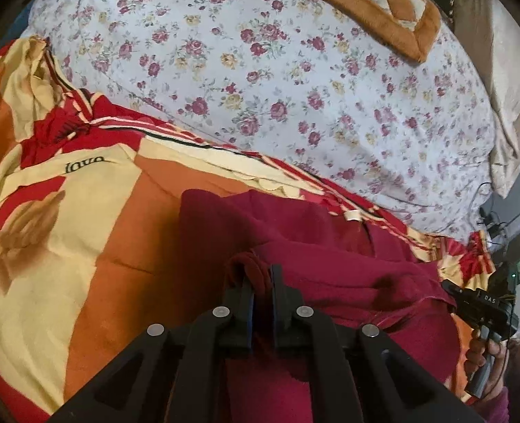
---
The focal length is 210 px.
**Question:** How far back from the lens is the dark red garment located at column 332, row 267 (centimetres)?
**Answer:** 17.0

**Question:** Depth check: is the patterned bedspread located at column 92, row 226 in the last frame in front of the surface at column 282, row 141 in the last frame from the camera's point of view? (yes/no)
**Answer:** yes

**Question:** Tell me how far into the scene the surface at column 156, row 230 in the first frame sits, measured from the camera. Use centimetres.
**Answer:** 16.3

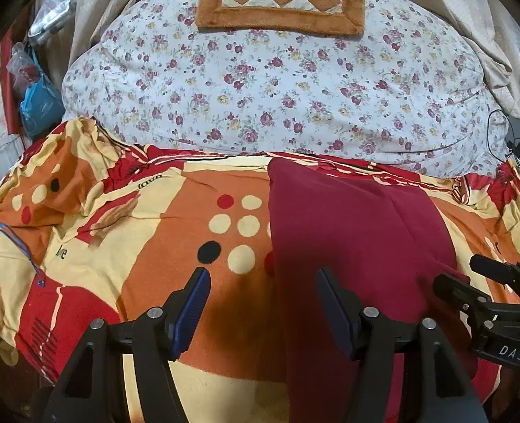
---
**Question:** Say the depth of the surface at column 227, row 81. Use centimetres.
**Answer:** 39.7

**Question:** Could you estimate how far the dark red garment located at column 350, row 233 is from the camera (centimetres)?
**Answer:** 16.4

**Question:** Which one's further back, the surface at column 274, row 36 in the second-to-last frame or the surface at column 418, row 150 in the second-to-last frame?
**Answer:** surface at column 418, row 150 in the second-to-last frame

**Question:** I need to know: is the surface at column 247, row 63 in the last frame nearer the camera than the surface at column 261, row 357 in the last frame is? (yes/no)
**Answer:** no

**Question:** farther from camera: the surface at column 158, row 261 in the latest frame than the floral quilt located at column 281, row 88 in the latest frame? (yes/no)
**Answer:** no

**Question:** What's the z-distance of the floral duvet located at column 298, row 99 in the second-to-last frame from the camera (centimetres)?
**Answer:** 27.2

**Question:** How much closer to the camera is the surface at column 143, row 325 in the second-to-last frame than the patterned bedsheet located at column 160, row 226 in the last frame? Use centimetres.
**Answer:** 14.9

